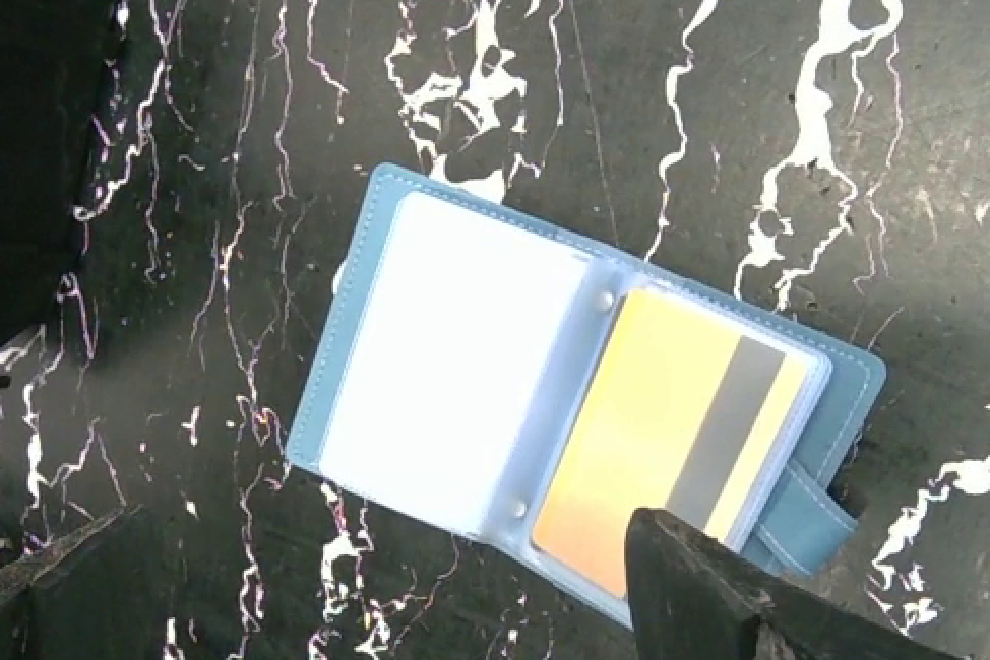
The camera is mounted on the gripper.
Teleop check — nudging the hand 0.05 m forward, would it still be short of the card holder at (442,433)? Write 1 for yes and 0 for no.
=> 1
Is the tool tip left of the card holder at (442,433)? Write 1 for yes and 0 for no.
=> 1
